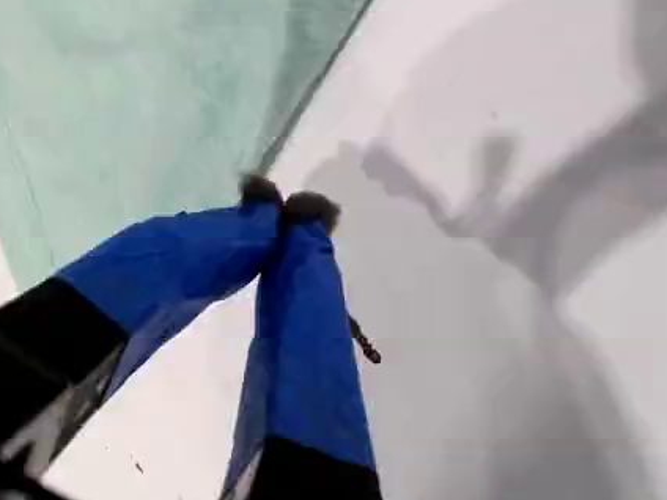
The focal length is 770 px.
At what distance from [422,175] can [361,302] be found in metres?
0.038

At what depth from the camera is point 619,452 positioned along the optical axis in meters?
0.175

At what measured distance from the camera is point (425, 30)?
197 mm

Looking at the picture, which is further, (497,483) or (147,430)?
(147,430)

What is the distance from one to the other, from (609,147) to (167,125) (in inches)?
5.34

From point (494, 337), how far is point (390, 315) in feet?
0.094

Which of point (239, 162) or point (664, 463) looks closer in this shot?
point (664, 463)

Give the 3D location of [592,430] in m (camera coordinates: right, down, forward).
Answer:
(0.058, 0.041, 0.178)

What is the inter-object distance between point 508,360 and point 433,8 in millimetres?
88

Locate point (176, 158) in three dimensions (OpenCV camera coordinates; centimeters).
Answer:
(-5.0, -3.0, 24.7)

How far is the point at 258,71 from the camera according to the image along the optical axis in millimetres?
227

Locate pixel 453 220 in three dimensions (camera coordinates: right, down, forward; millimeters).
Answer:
(30, -7, 195)

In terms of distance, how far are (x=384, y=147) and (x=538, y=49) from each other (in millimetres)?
44

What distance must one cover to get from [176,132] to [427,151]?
3.48 inches

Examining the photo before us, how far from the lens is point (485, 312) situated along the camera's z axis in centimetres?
19.1

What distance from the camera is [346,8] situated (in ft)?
0.690

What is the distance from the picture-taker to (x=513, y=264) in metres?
0.187

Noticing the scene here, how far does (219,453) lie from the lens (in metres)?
0.244

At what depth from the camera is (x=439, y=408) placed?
7.84 inches

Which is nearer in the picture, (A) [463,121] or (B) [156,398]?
(A) [463,121]

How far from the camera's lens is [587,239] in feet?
0.582
